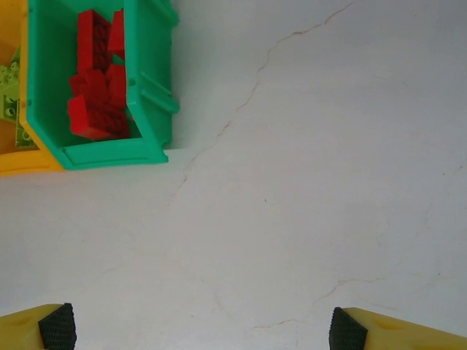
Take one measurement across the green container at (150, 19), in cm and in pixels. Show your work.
Real span ≈ 13.1 cm
Edge pixels: (27, 84), (170, 84)
Span in pixels = 170 − 27 = 143 px
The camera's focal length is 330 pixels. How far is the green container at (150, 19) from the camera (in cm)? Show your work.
Depth = focal length × real span ÷ span in pixels = 330 × 13.1 ÷ 143 = 30.2 cm
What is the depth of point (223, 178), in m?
0.305
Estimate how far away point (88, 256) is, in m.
0.369
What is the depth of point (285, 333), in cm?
27.7
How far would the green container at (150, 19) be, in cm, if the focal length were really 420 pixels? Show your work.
Depth = focal length × real span ÷ span in pixels = 420 × 13.1 ÷ 143 = 38.5 cm
